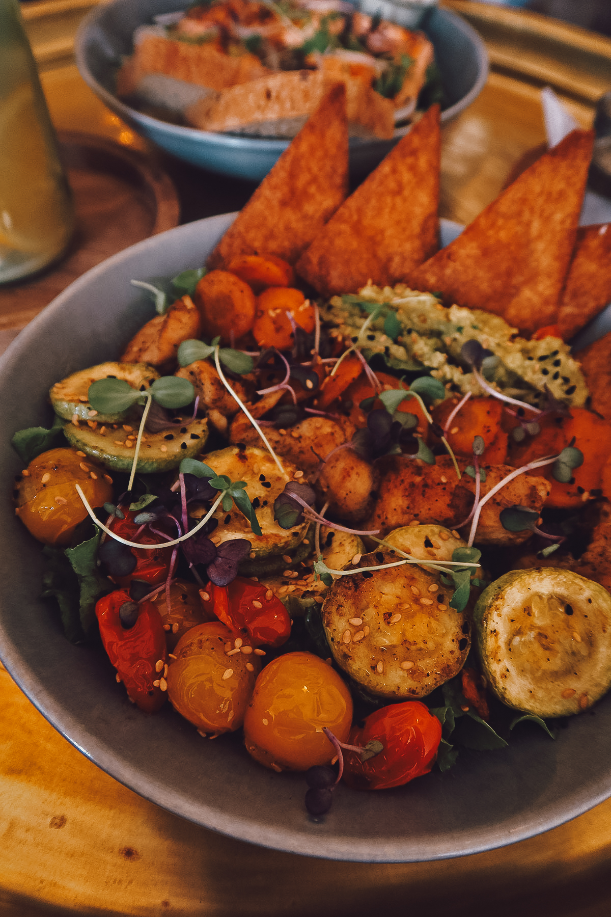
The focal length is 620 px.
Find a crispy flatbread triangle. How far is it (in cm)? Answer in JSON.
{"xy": [519, 242], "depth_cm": 23.8}
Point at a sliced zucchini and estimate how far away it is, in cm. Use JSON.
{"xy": [396, 628], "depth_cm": 16.6}
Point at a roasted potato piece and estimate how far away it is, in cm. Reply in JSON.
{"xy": [451, 496], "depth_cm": 19.4}
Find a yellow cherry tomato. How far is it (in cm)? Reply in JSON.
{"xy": [297, 712], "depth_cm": 15.4}
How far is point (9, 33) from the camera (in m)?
0.211
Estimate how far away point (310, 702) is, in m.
0.157
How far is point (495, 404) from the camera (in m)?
0.217
